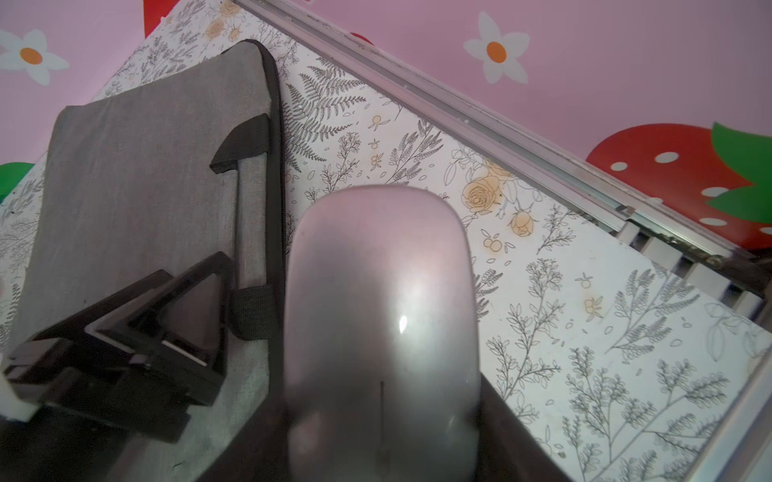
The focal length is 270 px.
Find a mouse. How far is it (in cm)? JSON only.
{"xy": [382, 347], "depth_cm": 7.3}
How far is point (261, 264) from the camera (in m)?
0.22
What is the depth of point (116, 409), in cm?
13.6
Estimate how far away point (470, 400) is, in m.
0.07
